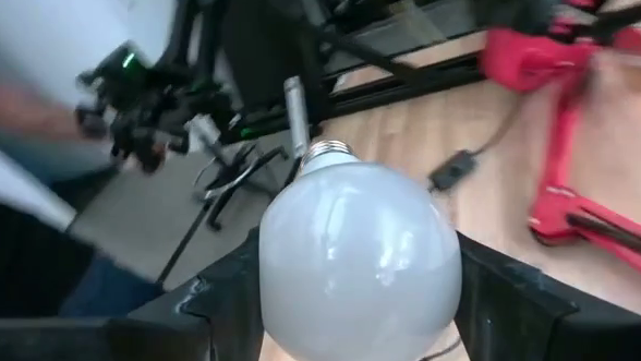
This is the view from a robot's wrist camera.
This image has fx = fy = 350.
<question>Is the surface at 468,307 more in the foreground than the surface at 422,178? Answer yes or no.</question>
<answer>yes</answer>
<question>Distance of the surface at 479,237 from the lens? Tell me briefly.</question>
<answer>Around 376 millimetres.</answer>
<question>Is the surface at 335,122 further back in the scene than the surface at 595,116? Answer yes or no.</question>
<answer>yes</answer>
